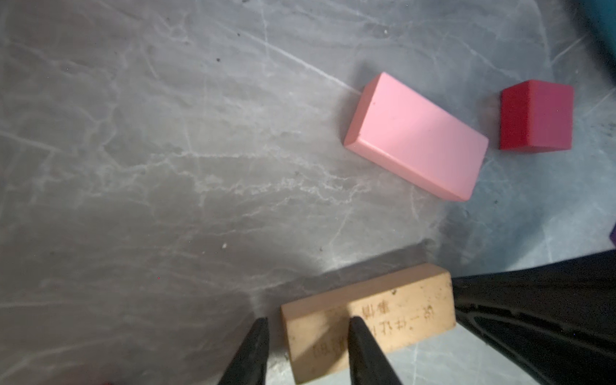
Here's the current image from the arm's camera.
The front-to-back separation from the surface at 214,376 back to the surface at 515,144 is 25 millimeters.
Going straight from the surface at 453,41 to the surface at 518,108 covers 45 millimeters.
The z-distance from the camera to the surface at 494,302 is 96 millimeters.
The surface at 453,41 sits 124 millimeters from the camera.
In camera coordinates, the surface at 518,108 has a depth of 123 millimeters.
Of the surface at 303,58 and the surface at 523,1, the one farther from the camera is the surface at 523,1.
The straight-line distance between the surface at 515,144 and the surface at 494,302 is 77 millimeters.
